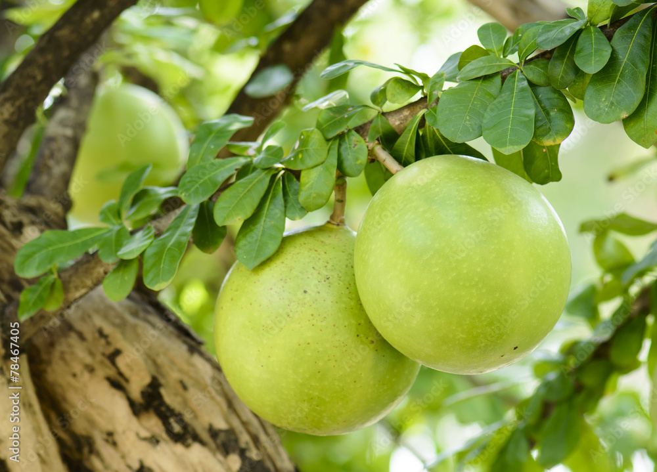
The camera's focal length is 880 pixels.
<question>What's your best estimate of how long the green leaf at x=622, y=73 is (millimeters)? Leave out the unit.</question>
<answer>84</answer>
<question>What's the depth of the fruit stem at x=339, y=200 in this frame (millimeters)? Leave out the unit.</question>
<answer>739</answer>
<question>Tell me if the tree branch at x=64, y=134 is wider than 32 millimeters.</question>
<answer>Yes</answer>
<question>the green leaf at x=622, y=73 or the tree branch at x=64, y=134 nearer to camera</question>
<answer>green leaf</answer>
